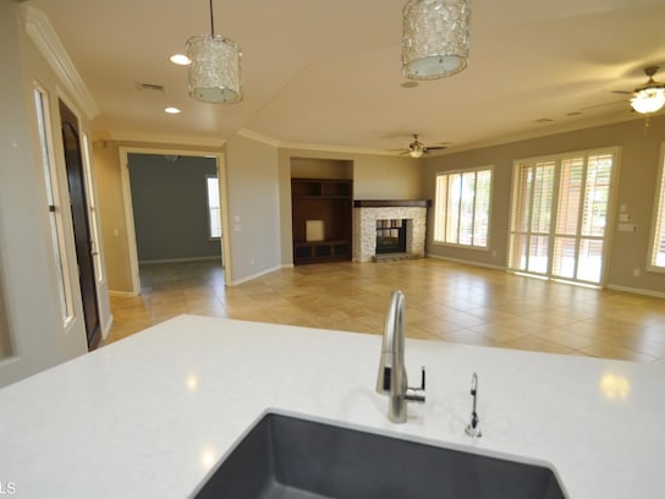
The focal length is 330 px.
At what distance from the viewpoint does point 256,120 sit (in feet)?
16.9

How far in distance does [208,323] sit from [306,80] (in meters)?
2.97

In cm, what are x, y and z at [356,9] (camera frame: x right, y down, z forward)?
(14, -148, 202)

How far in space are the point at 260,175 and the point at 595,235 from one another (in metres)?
5.90

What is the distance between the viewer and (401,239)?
8746 mm

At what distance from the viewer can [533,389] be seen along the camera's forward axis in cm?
97

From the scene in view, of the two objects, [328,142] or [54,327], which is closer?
[54,327]

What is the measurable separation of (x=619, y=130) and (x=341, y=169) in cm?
521

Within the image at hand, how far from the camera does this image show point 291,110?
15.4 ft

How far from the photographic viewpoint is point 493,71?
11.1 feet

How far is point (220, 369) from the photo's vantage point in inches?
42.8

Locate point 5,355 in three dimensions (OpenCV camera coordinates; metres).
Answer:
(-1.79, 0.58, 1.71)

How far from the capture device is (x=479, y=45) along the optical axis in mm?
2832

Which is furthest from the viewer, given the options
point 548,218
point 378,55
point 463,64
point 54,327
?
point 548,218

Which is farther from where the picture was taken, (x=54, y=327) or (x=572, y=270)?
(x=572, y=270)

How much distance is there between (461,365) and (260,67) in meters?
2.83

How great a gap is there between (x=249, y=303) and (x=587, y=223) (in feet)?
18.4

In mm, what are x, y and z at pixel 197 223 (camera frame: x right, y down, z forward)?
(-3524, -677, 8326)

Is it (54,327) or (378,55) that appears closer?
(54,327)

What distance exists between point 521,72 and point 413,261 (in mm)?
5152

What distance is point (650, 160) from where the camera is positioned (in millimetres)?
4835

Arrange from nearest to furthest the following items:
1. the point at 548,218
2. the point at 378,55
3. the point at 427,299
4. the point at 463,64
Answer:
the point at 463,64, the point at 378,55, the point at 427,299, the point at 548,218

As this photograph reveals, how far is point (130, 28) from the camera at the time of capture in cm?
215
